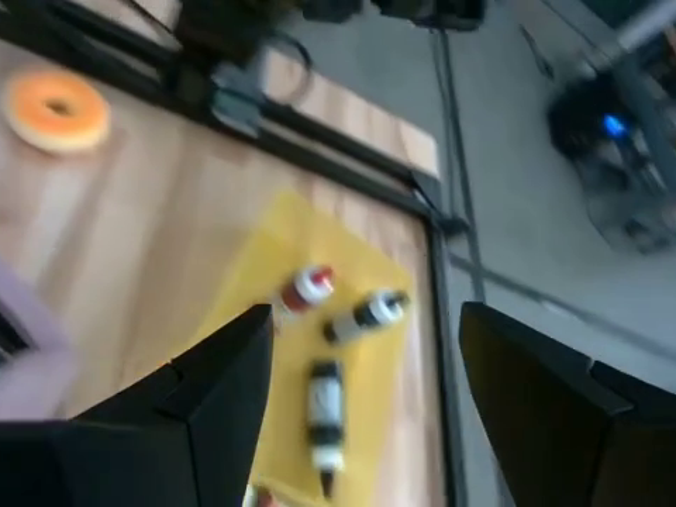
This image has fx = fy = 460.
[INFO] the spot at x=233, y=128 distance from the spot at x=585, y=93 (m): 3.33
[INFO] depth at the spot at x=585, y=93 (m): 3.15
[INFO] sensor-to-spot at x=556, y=124 distance (m): 3.27
[INFO] measured depth of the spot at x=233, y=128 (m): 0.52
[INFO] the spot at x=631, y=279 distance from lens (m): 2.99
[INFO] farther of the spot at x=671, y=255 and the spot at x=237, y=351: spot at x=671, y=255
